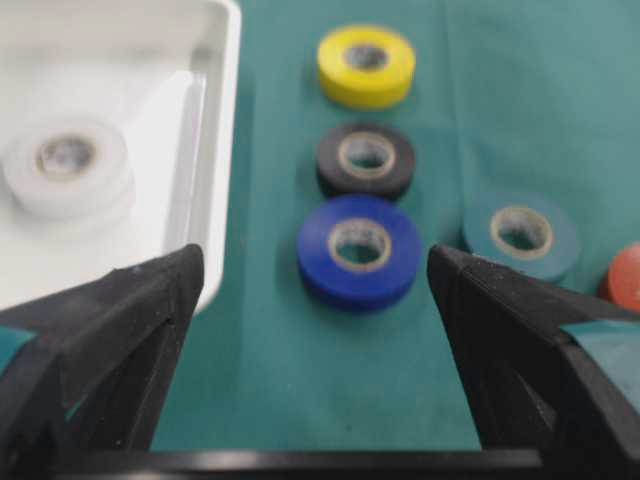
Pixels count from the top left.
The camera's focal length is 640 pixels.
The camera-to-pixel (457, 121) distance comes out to 468 millimeters.
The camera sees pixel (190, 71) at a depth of 490 millimeters.
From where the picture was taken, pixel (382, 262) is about 368 millimeters away.
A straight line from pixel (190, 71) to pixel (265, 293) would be 210 millimeters long.
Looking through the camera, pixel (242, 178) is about 426 millimeters away.
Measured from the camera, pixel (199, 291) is 166 millimeters away.
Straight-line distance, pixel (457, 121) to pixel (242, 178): 166 millimeters.
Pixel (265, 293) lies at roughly 372 millimeters from the camera.
